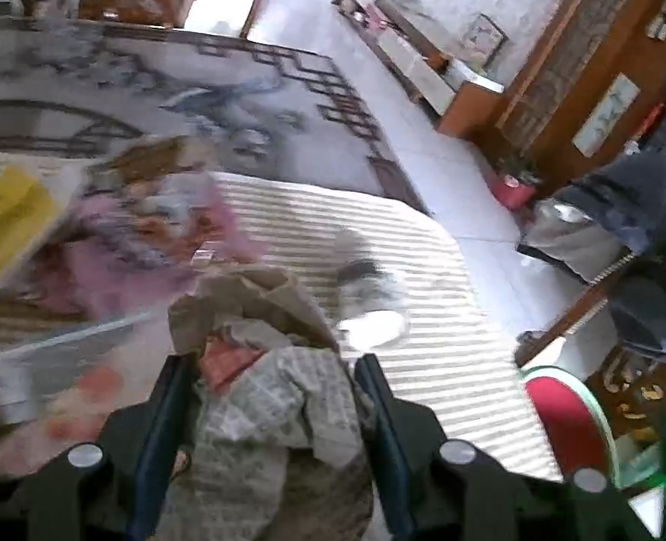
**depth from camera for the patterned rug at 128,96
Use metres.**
0.441 metres

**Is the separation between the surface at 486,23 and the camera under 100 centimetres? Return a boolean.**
false

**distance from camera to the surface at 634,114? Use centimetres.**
180.5 centimetres

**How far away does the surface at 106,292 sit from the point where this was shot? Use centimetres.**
25.0 centimetres

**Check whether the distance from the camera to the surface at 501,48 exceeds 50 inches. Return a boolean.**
true

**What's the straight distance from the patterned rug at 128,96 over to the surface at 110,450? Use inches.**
18.3 inches

